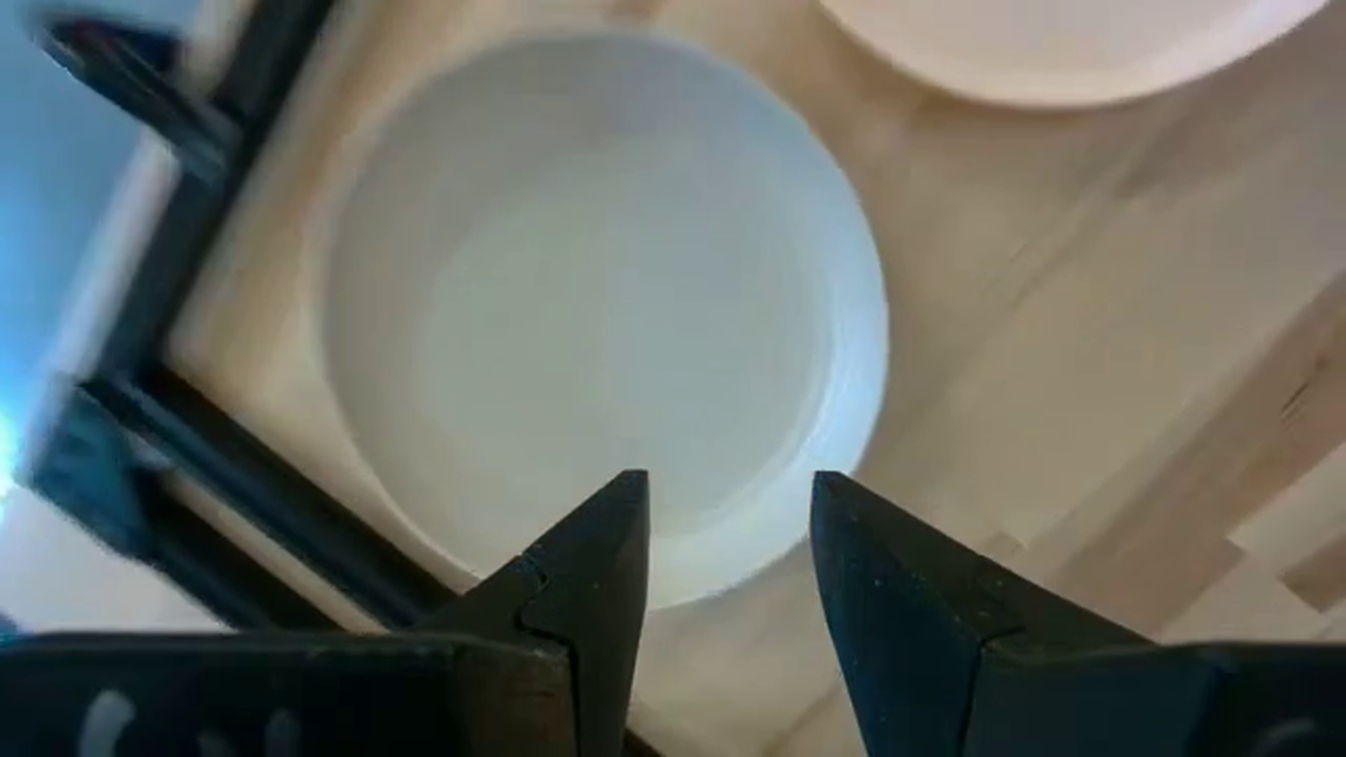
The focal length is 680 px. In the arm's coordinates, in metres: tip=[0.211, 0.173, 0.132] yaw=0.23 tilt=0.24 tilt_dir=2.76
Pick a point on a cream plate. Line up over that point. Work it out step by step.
Cream plate: pixel (587, 316)
Going straight down, the gripper lands at: (786, 355)
Offset right in the image ≈ -0.075 m
Offset up in the image ≈ 0.012 m
Image right, in the arm's axes = (cos(yaw), sin(yaw)) = (cos(0.23), sin(0.23)) = (0.974, 0.228)
Image up, in the arm's axes = (-sin(yaw), cos(yaw)) = (-0.228, 0.974)
Move = offset right · image right + offset up · image up = -0.075 · (0.974, 0.228) + 0.012 · (-0.228, 0.974) = (-0.076, -0.005) m
Goal = tip + move = (0.211, 0.173) + (-0.076, -0.005) = (0.135, 0.168) m
Distance to move = √((-0.076)² + (-0.005)²) = 0.076 m
Lined up before the move (within 0.02 m)? 0.076 ≥ 0.02, so no
